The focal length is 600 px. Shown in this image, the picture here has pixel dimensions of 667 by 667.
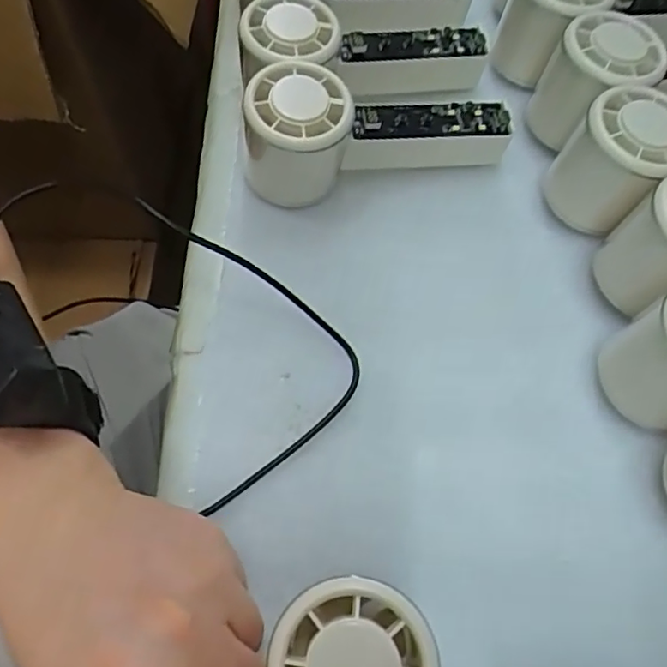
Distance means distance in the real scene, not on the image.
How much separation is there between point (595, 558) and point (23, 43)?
0.497 metres

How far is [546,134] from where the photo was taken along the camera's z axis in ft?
1.197

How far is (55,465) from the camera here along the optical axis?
9.09 inches

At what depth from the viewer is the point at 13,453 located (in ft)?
0.737

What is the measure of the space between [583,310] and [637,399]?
0.066m

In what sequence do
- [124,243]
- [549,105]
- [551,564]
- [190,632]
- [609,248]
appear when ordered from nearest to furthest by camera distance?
[190,632] → [551,564] → [609,248] → [549,105] → [124,243]

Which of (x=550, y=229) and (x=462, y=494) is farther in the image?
(x=550, y=229)

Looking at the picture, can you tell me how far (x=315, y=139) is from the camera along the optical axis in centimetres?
30.2

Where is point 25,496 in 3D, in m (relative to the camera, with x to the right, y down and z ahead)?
(-0.119, 0.063, 0.224)

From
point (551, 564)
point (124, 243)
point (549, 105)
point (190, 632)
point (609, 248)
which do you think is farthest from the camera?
point (124, 243)

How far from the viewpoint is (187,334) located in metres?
0.315

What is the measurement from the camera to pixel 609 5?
1.173 ft

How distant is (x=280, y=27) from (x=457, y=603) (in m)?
0.313

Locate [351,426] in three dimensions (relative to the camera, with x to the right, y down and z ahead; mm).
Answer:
(8, 46, 294)

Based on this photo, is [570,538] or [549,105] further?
[549,105]

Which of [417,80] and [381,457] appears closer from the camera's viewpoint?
[381,457]

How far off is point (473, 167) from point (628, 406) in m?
0.163

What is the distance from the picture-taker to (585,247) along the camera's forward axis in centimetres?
34.9

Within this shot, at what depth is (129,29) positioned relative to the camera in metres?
0.482

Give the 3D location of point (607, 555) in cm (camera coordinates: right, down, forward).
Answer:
(12.3, 10.0, 27.0)

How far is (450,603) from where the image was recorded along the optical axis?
26.5 cm

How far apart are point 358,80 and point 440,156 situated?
7.0cm

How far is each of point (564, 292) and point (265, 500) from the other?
199 millimetres
